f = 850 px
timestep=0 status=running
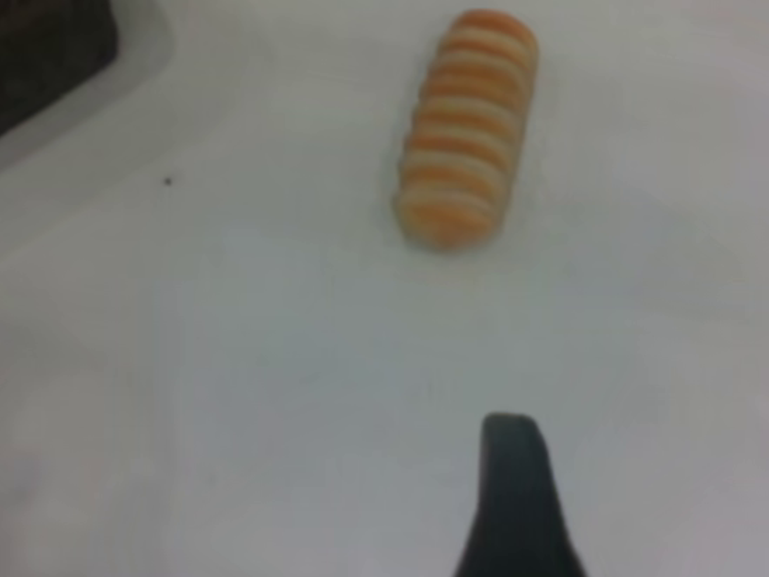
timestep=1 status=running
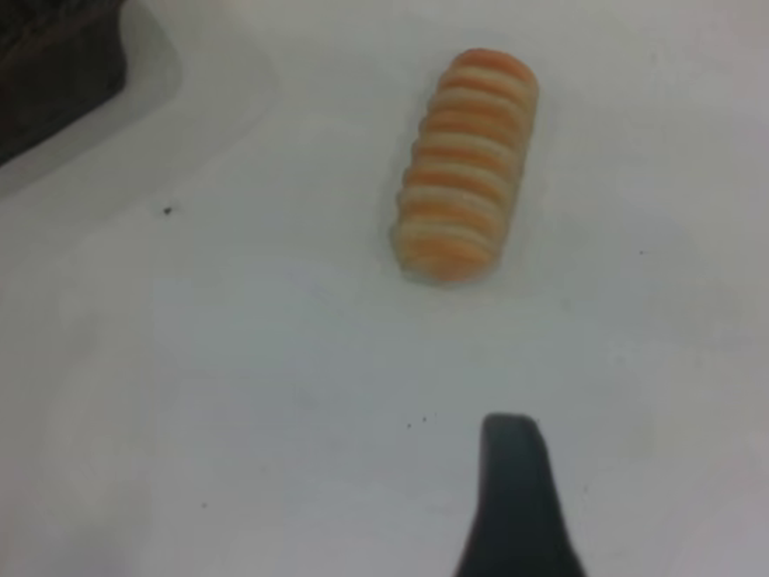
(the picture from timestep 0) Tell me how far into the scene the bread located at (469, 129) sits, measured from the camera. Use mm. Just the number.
463
